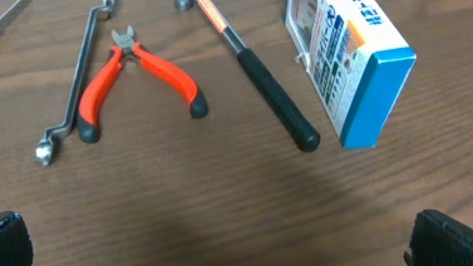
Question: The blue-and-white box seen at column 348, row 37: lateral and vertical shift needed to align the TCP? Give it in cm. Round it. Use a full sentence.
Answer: Move 7 cm right and 1 cm up to align with the blue-and-white box seen at column 348, row 37.

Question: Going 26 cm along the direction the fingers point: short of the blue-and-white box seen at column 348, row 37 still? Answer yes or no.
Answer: No

